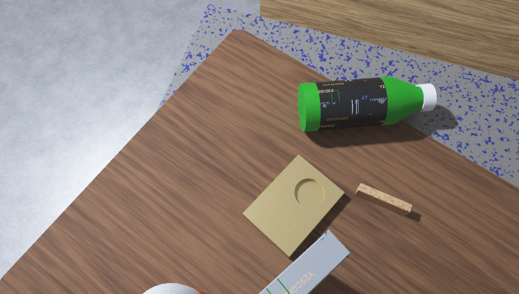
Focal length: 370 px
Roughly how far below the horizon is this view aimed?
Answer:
Approximately 67°
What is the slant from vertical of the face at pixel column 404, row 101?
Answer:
Approximately 50°
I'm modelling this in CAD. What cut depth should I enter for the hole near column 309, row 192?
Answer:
Approximately 0.2 inches
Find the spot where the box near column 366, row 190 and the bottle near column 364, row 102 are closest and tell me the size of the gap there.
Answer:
Approximately 2.4 inches
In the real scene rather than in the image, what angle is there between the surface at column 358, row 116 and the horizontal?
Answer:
Approximately 61°
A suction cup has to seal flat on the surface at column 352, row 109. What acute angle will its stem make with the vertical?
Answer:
Approximately 41°
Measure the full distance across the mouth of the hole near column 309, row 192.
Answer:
Approximately 1.2 inches
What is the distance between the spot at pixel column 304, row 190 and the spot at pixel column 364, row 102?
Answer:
Approximately 4.3 inches
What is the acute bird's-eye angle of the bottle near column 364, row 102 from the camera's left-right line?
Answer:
Approximately 5°
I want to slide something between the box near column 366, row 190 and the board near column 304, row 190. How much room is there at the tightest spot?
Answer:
Approximately 0.5 inches
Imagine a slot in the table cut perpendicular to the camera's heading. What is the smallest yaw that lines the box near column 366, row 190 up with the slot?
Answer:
Approximately 25°
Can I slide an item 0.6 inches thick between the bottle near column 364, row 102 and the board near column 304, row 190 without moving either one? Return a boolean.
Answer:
True
